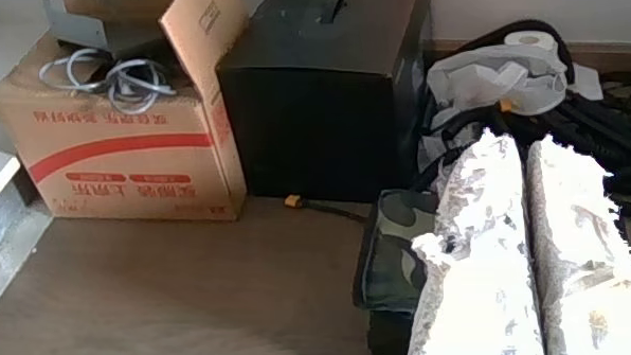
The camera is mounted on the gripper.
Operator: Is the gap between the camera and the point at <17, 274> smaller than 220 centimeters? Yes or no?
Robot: yes
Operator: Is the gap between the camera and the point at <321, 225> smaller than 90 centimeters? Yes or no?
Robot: no
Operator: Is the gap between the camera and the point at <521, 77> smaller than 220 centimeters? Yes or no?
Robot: yes
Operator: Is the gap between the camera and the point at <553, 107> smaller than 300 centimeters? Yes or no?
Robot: yes
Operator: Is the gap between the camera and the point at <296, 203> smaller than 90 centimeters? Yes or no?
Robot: no
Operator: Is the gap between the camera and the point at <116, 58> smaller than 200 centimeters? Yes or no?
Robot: yes
